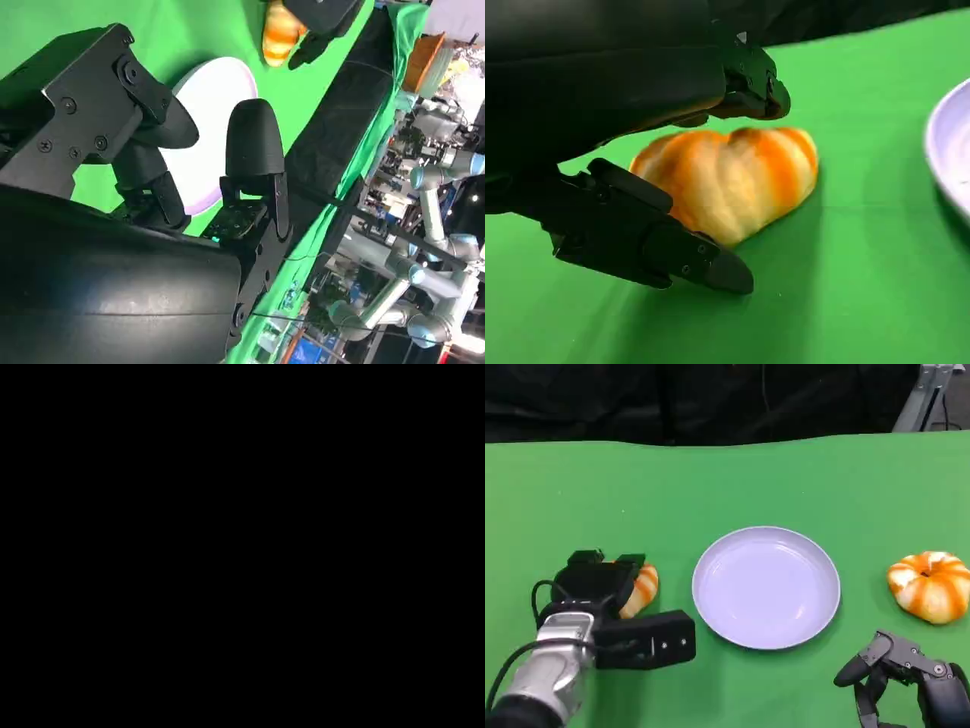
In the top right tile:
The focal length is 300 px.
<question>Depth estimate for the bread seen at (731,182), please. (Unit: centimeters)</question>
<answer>13.5cm.</answer>
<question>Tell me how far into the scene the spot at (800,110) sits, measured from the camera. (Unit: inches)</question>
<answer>10.4in.</answer>
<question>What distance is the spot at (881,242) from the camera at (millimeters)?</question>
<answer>129mm.</answer>
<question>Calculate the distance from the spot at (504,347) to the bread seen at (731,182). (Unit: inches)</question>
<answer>5.4in.</answer>
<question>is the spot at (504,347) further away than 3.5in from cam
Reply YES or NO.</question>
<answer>YES.</answer>
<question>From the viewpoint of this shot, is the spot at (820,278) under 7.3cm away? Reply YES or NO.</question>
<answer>NO.</answer>
